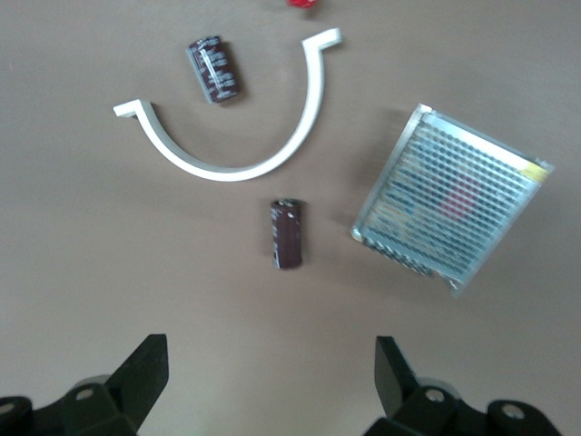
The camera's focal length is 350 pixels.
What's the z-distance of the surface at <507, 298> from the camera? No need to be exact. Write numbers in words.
thirty-four centimetres
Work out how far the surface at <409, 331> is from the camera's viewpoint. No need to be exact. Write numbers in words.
thirty-seven centimetres
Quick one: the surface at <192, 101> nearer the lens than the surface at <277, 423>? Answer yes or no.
yes
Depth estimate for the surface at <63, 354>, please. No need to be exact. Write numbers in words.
forty-three centimetres
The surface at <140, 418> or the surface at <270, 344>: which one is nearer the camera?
the surface at <140, 418>
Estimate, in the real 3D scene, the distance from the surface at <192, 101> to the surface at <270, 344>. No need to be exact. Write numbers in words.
twenty-six centimetres
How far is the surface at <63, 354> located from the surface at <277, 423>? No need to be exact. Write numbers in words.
twenty-eight centimetres
